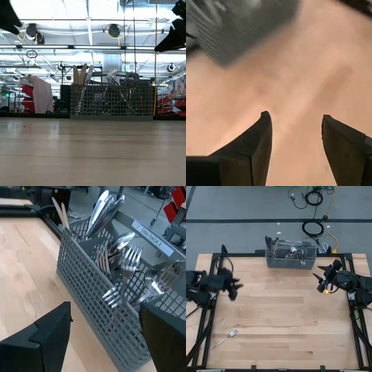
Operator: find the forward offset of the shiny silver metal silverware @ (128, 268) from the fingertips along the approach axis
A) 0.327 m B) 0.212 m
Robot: B)
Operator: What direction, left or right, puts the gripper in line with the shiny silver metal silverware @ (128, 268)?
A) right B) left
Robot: A)
